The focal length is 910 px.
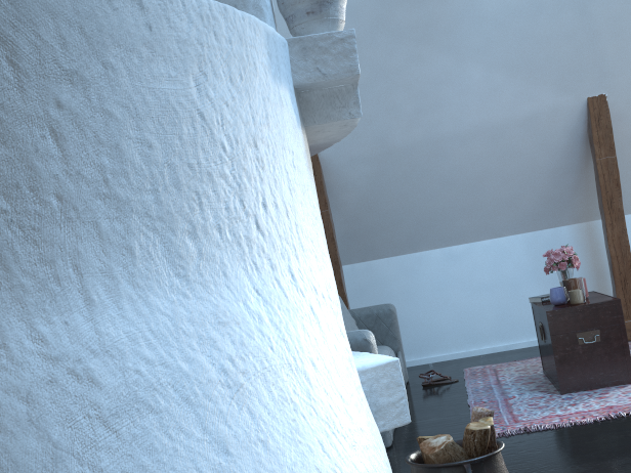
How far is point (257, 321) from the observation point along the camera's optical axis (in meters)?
1.86

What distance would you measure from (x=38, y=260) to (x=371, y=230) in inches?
239

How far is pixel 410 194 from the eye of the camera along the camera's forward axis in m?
7.34

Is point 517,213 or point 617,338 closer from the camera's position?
point 617,338

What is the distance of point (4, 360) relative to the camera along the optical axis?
1450 millimetres

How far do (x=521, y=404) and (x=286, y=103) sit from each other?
3284 millimetres

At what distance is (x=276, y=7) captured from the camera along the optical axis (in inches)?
249

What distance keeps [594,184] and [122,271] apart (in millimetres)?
6221

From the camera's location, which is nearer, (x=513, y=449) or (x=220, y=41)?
(x=220, y=41)

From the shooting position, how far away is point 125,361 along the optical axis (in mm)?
1555

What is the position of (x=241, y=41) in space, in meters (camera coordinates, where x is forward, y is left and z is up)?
(2.10, 0.17, 0.45)

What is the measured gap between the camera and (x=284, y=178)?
2.20 metres

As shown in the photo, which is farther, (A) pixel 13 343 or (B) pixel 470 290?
(B) pixel 470 290

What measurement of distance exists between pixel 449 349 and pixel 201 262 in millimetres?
6094

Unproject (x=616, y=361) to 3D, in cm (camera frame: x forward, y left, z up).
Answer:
(514, -172, -72)

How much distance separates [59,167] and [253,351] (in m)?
0.51

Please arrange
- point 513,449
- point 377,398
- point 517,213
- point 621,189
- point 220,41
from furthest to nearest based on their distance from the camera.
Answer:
point 517,213 > point 621,189 > point 513,449 > point 377,398 > point 220,41

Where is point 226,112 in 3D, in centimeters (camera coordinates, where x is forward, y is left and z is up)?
(199, 19, 27)

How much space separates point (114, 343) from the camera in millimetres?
1566

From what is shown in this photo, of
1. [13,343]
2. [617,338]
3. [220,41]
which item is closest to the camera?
[13,343]

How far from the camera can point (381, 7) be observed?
249 inches

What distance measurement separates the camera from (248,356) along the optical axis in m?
1.76

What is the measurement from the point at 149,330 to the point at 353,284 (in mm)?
6205
